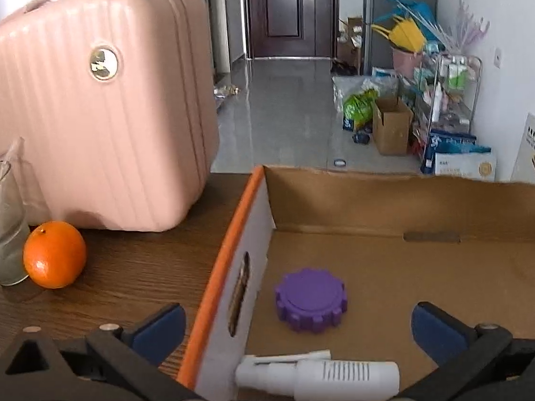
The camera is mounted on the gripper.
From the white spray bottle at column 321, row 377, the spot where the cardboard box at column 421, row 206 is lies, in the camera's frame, 0.10 metres to the right, 0.10 metres up and 0.12 metres forward.
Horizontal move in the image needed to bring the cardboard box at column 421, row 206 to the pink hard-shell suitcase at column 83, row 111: left.
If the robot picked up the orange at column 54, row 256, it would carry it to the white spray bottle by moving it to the right in the frame.
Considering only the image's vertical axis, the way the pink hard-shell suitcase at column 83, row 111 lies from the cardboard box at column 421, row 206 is up.
